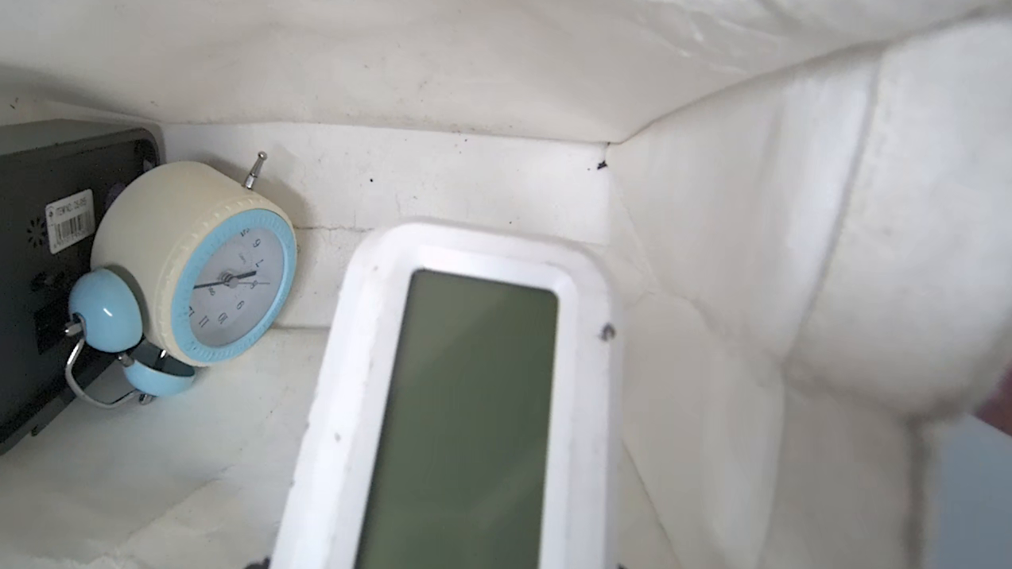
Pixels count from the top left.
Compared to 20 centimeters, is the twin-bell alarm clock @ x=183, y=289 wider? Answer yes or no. no
